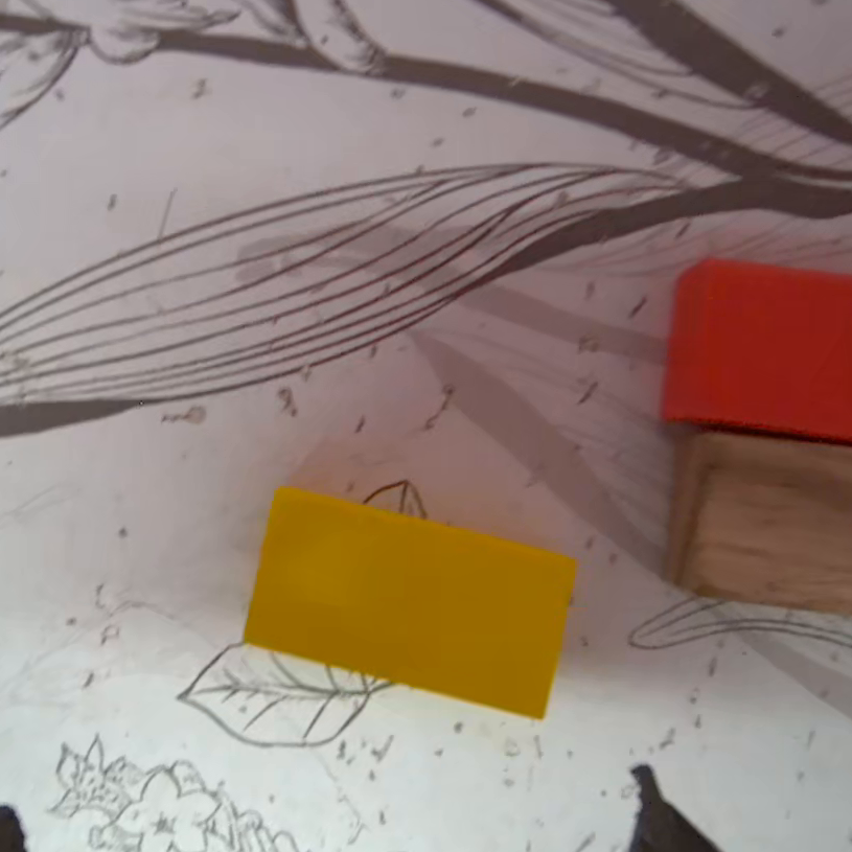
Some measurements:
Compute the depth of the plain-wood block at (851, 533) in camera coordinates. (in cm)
About 13.3 cm from the camera.
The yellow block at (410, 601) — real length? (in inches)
Best guess, 2.4 in.
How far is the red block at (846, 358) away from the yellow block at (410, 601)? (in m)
Somewhere around 0.093 m.
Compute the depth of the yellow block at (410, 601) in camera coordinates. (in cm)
13.7 cm.
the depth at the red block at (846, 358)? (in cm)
13.4 cm, roughly.
